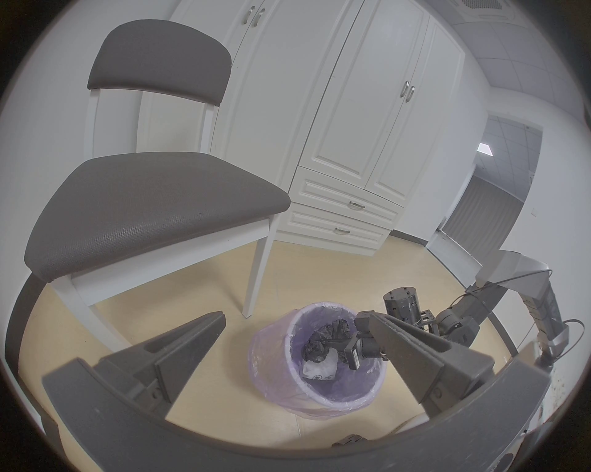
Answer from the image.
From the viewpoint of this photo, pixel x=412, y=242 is 200 cm away.
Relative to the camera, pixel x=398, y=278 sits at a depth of 105 cm.
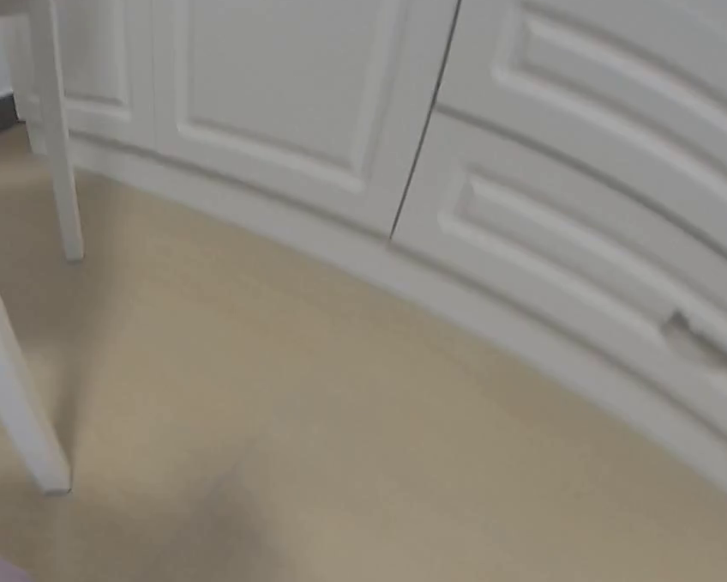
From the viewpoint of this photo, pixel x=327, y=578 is 33 cm away.
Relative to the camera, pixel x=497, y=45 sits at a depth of 46 cm.
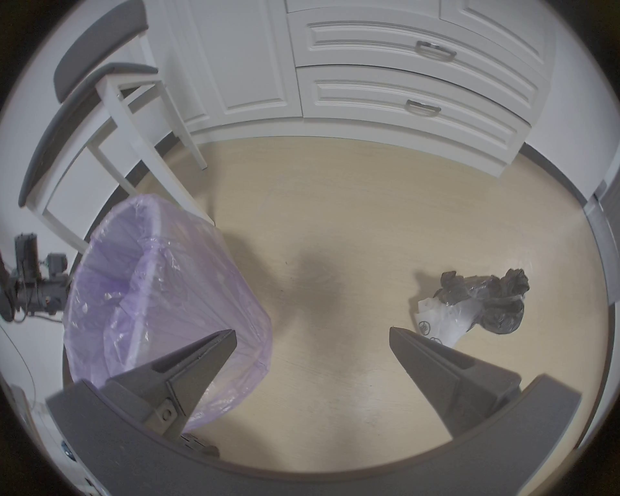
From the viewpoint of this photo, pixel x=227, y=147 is 65 cm away.
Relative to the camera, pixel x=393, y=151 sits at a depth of 50 cm.
